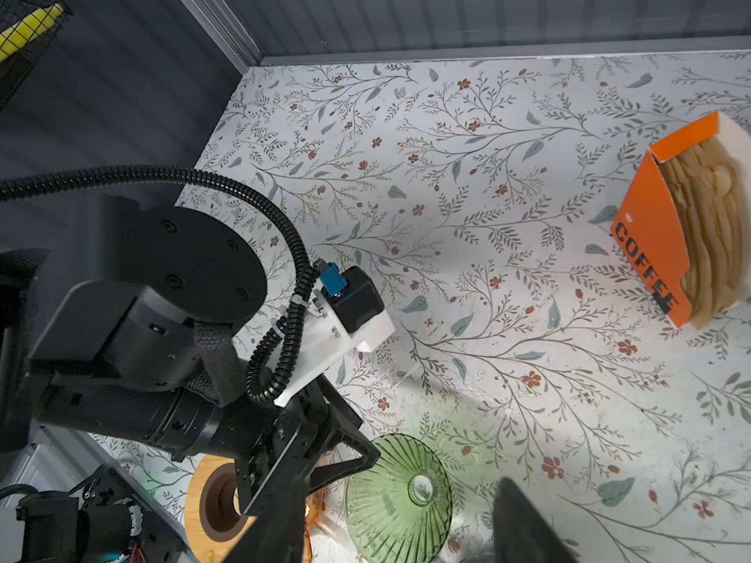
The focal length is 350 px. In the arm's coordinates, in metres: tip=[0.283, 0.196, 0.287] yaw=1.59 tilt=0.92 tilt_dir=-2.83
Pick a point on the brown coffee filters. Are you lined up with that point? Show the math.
Brown coffee filters: pixel (711, 223)
Where the gripper would land, going straight down: (498, 466)
Error right in the image: about 0.183 m
Error up in the image: about 0.158 m
Image right, in the arm's axes = (cos(yaw), sin(yaw)) = (cos(1.59), sin(1.59)) = (-0.019, 1.000)
Image up, in the arm's axes = (-sin(yaw), cos(yaw)) = (-1.000, -0.019)
Move = error right * image right + error up * image up = 0.183 * (-0.019, 1.000) + 0.158 * (-1.000, -0.019) = (-0.161, 0.180) m
Target = tip + move = (0.283, 0.196) + (-0.161, 0.180) = (0.122, 0.376) m
Distance to move = sqrt((-0.161)^2 + 0.180^2) = 0.241 m
Lined up (within 0.02 m)? 0.241 >= 0.02, so no
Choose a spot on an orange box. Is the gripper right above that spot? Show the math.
Orange box: pixel (654, 235)
Where the gripper would land, going straight down: (498, 466)
Error right in the image: about 0.154 m
Error up in the image: about 0.166 m
Image right, in the arm's axes = (cos(yaw), sin(yaw)) = (cos(1.59), sin(1.59)) = (-0.019, 1.000)
Image up, in the arm's axes = (-sin(yaw), cos(yaw)) = (-1.000, -0.019)
Move = error right * image right + error up * image up = 0.154 * (-0.019, 1.000) + 0.166 * (-1.000, -0.019) = (-0.169, 0.151) m
Target = tip + move = (0.283, 0.196) + (-0.169, 0.151) = (0.114, 0.347) m
Distance to move = sqrt((-0.169)^2 + 0.151^2) = 0.227 m
Lined up (within 0.02 m)? 0.227 >= 0.02, so no
